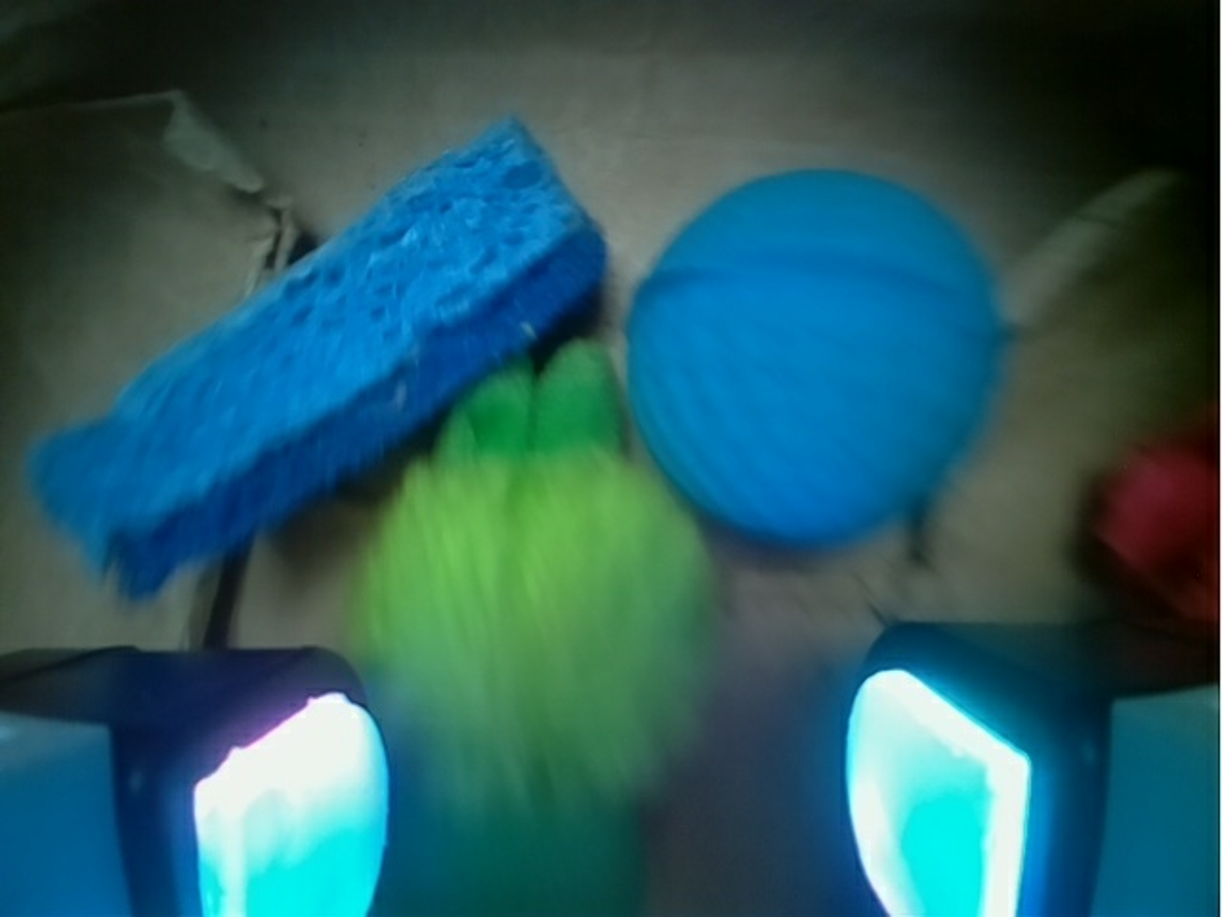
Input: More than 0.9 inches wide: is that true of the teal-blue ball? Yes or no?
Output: yes
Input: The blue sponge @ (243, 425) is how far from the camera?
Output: 2.7 inches
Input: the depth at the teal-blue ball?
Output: 2.3 inches
